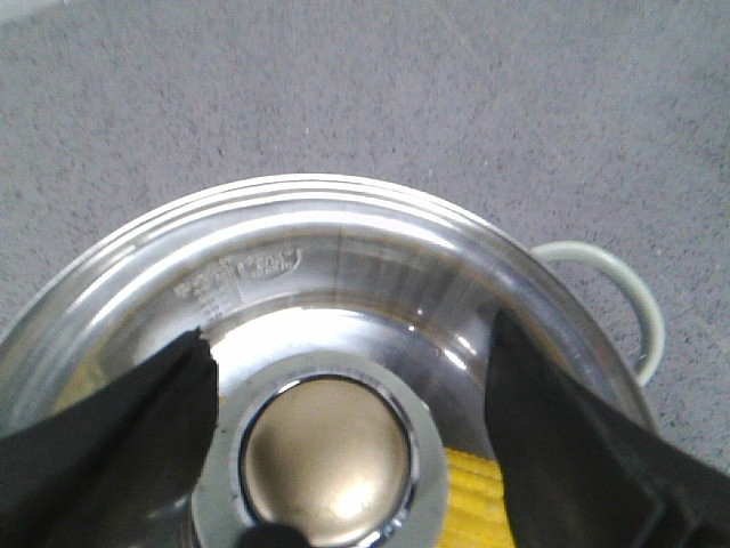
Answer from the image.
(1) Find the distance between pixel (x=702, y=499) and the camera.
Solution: about 6.6 cm
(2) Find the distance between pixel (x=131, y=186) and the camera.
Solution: about 39.4 cm
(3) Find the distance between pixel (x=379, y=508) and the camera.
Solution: about 13.0 cm
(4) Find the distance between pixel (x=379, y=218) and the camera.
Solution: about 24.0 cm
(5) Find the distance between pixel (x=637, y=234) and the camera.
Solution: about 40.0 cm
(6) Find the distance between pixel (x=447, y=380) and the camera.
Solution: about 27.2 cm
